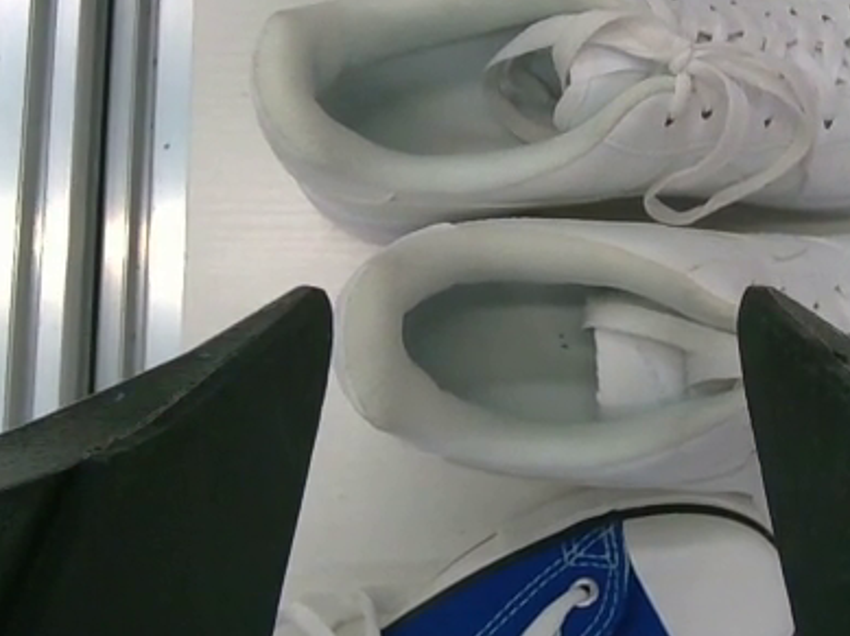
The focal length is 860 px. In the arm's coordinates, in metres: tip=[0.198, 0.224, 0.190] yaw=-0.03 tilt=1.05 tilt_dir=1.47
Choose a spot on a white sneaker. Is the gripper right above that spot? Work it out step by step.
White sneaker: at (542, 348)
Going straight down, the gripper lands at: (484, 331)
Offset right in the picture: about 0.019 m
Offset up in the picture: about -0.005 m
Picture right, in the arm's axes = (cos(yaw), sin(yaw)) = (cos(-0.03), sin(-0.03)) = (1.000, -0.030)
Picture up, in the arm's axes = (-sin(yaw), cos(yaw)) = (0.030, 1.000)
Move = offset right * picture right + offset up * picture up = 0.019 * (1.000, -0.030) + (-0.005) * (0.030, 1.000) = (0.019, -0.006) m
Target = tip + move = (0.198, 0.224) + (0.019, -0.006) = (0.217, 0.218) m
Distance to move = sqrt(0.019^2 + (-0.006)^2) = 0.01992 m
Lined up (within 0.02 m)? 0.01992 < 0.02, so yes
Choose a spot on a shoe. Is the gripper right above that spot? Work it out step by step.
Shoe: at (781, 86)
Going straight down, the gripper lands at: (484, 331)
Offset right in the picture: about 0.081 m
Offset up in the picture: about 0.069 m
Picture right, in the arm's axes = (cos(yaw), sin(yaw)) = (cos(-0.03), sin(-0.03)) = (1.000, -0.030)
Picture up, in the arm's axes = (-sin(yaw), cos(yaw)) = (0.030, 1.000)
Move = offset right * picture right + offset up * picture up = 0.081 * (1.000, -0.030) + 0.069 * (0.030, 1.000) = (0.083, 0.067) m
Target = tip + move = (0.198, 0.224) + (0.083, 0.067) = (0.281, 0.291) m
Distance to move = sqrt(0.083^2 + 0.067^2) = 0.107 m
Lined up (within 0.02 m)? 0.107 >= 0.02, so no
